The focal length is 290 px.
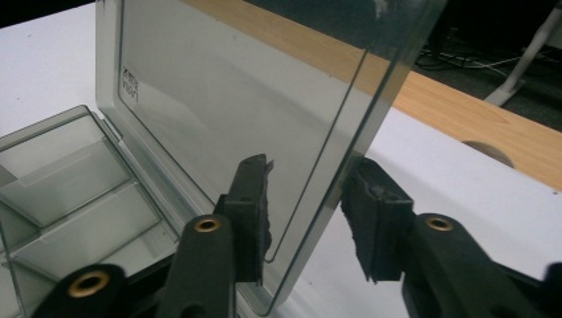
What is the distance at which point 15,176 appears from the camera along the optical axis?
18.8 centimetres

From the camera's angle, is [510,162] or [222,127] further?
[510,162]

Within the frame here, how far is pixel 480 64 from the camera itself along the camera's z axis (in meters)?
1.506

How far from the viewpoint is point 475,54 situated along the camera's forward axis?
1.572 m

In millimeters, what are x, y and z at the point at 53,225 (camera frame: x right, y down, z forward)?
(-149, 44, 188)

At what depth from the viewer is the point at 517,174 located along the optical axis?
209 millimetres

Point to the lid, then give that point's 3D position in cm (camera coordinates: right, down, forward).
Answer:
(231, 85), at (-1.9, -2.9, 11.3)

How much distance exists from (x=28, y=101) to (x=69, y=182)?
0.168 meters

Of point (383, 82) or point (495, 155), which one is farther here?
point (495, 155)

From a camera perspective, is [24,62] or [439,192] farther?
[24,62]

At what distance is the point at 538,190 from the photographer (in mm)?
200

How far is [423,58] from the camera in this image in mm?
1577

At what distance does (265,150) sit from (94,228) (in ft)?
0.393

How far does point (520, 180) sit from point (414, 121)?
86mm

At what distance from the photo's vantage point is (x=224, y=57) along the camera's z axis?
0.115m

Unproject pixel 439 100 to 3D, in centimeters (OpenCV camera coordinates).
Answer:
(16.5, -6.1, 29.7)

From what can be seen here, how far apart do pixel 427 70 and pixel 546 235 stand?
1.544m

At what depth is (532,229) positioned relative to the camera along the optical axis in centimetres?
18.1
